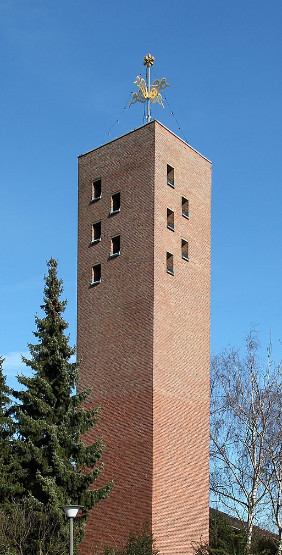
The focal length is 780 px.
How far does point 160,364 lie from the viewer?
2959cm

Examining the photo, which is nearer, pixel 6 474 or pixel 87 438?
pixel 6 474

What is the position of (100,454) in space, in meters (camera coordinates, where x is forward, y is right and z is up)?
(26.95, -1.40, -6.15)

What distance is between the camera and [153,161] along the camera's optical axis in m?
31.6

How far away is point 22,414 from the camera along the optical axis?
84.4 ft

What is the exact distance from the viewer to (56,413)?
26.6 meters

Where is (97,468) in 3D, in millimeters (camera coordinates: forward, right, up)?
(28246, -1607, -6977)

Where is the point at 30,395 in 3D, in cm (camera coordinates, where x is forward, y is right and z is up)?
(2620, -374, -400)

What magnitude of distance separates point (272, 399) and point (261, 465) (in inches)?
120

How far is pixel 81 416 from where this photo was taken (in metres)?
26.7

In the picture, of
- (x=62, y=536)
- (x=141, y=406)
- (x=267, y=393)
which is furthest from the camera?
(x=267, y=393)

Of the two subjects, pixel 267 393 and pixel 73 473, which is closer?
pixel 73 473

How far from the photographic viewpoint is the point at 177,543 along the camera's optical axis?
93.8 ft

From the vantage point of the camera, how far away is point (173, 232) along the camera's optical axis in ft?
105

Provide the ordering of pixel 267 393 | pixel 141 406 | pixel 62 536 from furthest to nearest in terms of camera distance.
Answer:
pixel 267 393, pixel 141 406, pixel 62 536

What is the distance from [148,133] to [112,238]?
4.56 m

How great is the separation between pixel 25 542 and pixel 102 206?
1506 centimetres

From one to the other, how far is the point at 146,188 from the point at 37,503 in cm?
1338

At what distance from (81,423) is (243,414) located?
40.7ft

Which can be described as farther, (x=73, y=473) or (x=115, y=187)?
(x=115, y=187)

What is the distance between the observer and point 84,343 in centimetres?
3244

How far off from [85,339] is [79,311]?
136cm

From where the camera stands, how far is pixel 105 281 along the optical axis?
32.3 m
